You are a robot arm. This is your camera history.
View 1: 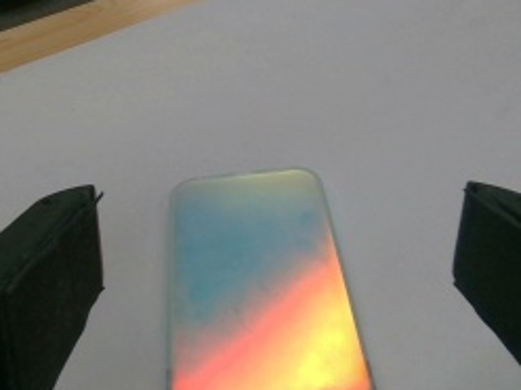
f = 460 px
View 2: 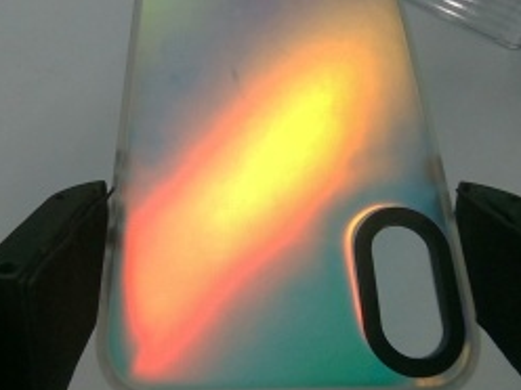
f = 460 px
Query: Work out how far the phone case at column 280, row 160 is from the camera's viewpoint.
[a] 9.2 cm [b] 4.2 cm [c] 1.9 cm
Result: [a]
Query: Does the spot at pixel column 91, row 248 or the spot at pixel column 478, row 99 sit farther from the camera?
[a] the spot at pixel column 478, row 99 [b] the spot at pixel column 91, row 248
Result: [a]
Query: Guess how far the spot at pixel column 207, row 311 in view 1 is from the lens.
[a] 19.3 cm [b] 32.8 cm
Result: [a]
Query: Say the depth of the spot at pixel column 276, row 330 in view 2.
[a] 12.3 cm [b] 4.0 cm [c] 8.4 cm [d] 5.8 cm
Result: [c]
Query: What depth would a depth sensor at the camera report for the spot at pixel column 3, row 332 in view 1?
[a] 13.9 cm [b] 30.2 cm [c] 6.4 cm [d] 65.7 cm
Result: [c]
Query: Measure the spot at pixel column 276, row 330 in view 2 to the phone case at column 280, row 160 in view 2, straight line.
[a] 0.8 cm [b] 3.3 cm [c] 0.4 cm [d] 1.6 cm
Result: [b]
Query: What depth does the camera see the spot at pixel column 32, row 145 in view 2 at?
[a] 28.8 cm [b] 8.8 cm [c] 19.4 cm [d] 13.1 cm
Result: [a]
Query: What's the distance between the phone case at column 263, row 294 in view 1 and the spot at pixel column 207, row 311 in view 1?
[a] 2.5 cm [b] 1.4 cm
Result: [a]
